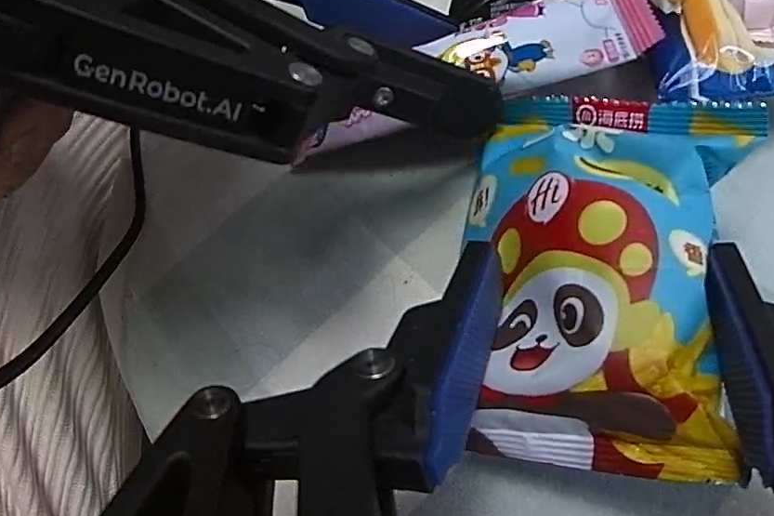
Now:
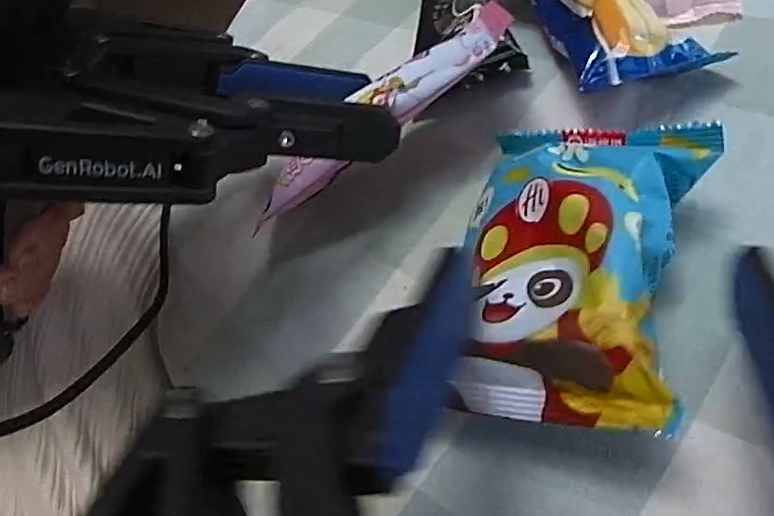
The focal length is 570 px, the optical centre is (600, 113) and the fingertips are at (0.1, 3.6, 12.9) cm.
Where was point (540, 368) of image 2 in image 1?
[586, 418]
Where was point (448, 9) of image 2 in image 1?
out of view
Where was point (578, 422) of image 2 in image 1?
[635, 472]
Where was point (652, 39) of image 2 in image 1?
[740, 56]
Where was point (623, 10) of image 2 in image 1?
[715, 16]
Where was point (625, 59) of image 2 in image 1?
[710, 73]
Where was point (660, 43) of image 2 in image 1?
[746, 62]
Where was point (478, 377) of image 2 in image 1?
[516, 426]
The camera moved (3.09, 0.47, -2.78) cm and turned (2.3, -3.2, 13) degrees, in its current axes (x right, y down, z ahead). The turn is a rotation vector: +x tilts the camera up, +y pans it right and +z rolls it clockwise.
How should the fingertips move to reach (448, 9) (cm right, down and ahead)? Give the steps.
In image 1: out of view, so can't triangulate
Estimated depth ≈ 26.3 cm
Right of the camera ≈ -7.3 cm
Down from the camera ≈ -5.0 cm
Offset = (right, down, depth) − fingertips = (-7.3, -5.0, 26.3) − (0.1, 3.6, 12.9) = (-7.4, -8.6, 13.4) cm
Is that point where the fingertips would close? no
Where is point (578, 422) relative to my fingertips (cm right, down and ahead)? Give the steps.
In image 1: (635, 472)
Lens distortion: too large to triangulate
Estimated depth ≈ 11.0 cm
Right of the camera ≈ -0.5 cm
Down from the camera ≈ 6.6 cm
Offset = (right, down, depth) − fingertips = (-0.5, 6.6, 11.0) − (0.1, 3.6, 12.9) = (-0.6, 3.0, -1.9) cm
Is that point where the fingertips would close? no
